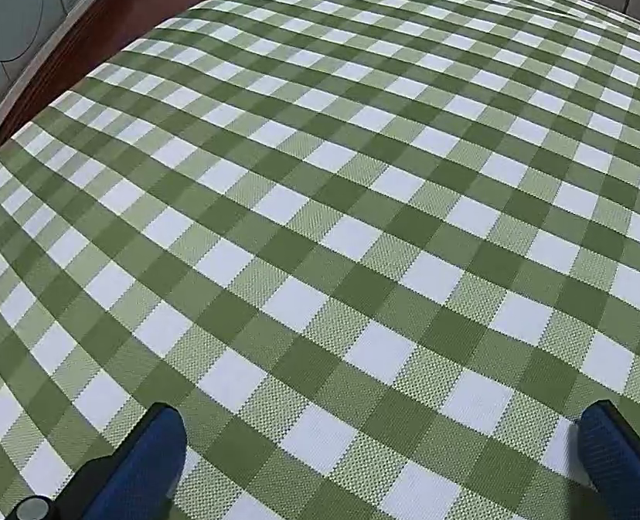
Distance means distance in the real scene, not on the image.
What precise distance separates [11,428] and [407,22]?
0.868 feet

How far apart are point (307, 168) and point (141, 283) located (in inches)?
2.77

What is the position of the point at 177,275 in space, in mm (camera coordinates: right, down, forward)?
(-45, 5, 145)

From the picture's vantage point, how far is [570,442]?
100 mm

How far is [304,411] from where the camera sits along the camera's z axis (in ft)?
0.38

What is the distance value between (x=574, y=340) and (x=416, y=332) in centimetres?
4.5

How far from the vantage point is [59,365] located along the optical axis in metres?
0.13

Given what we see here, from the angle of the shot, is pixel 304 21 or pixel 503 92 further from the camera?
pixel 304 21

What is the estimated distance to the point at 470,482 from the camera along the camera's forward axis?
0.325ft

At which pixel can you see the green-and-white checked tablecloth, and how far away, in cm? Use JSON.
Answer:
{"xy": [352, 239], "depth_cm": 14.7}

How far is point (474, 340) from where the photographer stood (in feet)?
0.40

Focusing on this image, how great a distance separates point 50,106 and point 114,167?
9.4 cm

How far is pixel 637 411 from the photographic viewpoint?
4.00 inches

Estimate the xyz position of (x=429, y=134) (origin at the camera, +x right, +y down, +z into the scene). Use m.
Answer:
(0.041, -0.049, 0.177)

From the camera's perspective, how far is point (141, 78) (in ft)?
0.74

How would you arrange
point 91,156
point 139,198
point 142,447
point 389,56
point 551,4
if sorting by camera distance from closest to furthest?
point 142,447, point 139,198, point 91,156, point 389,56, point 551,4

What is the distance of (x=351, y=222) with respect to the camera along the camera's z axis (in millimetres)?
152

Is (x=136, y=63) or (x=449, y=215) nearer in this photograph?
(x=449, y=215)
